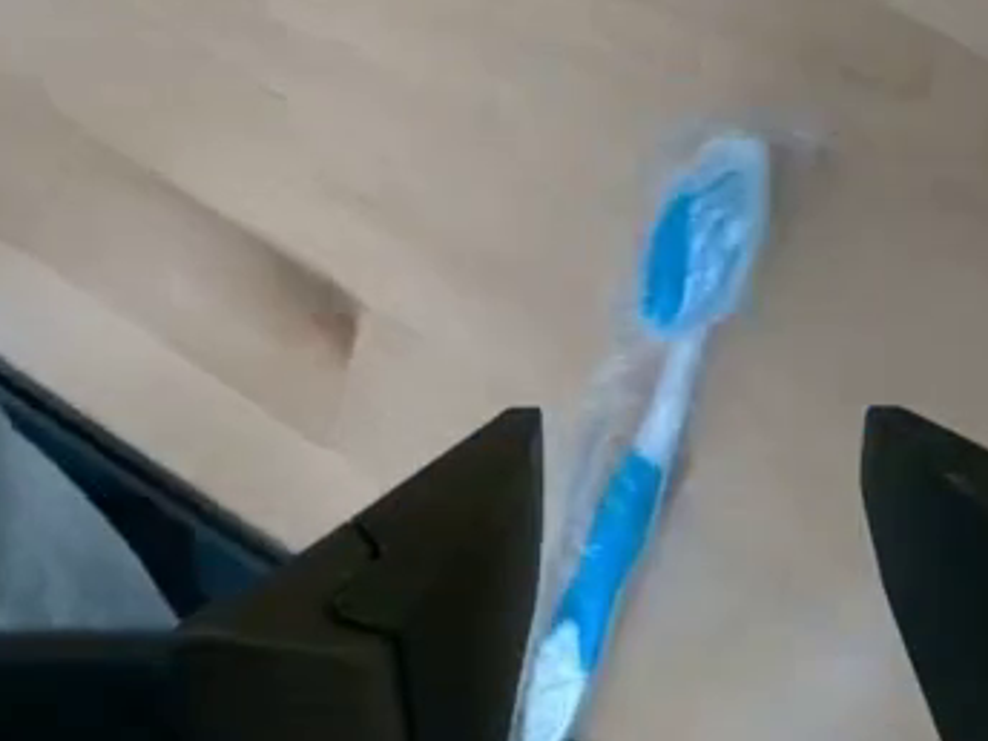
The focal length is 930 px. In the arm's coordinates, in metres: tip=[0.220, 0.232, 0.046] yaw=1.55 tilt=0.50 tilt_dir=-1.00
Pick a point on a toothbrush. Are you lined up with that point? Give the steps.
Toothbrush: pixel (707, 234)
Where the gripper would land: (804, 244)
Gap right in the image ≈ -0.016 m
Gap up in the image ≈ -0.001 m
Image right, in the arm's axes = (cos(yaw), sin(yaw)) = (cos(1.55), sin(1.55)) = (0.021, 1.000)
Image up, in the arm's axes = (-sin(yaw), cos(yaw)) = (-1.000, 0.021)
Move = gap right * image right + gap up * image up = -0.016 * (0.021, 1.000) + (-0.001) * (-1.000, 0.021) = (0.001, -0.016) m
Target = tip + move = (0.220, 0.232) + (0.001, -0.016) = (0.221, 0.216) m
Distance to move = sqrt(0.001^2 + (-0.016)^2) = 0.016 m
Lined up (within 0.02 m)? 0.016 < 0.02, so yes
